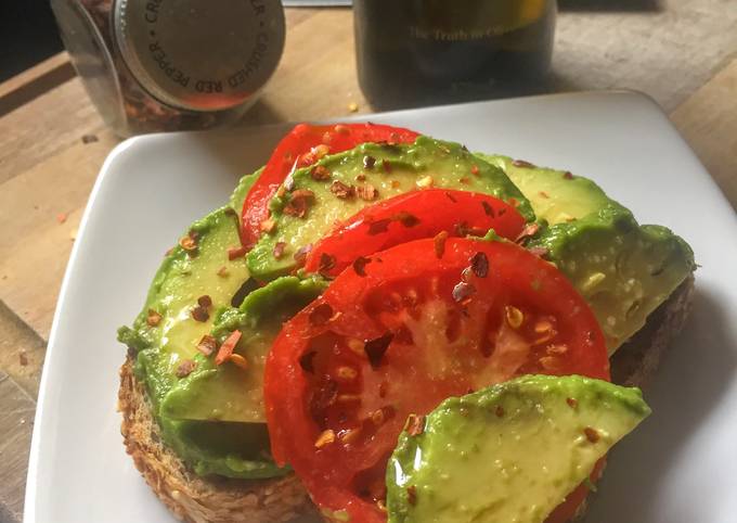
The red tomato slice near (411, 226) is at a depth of 295 millimeters.
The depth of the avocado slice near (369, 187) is 313 millimeters.
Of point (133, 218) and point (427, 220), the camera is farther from point (133, 218).
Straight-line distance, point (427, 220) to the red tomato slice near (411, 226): 4 millimeters.
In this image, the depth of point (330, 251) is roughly 294 millimeters.
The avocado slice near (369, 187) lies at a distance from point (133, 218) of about 88 millimeters.
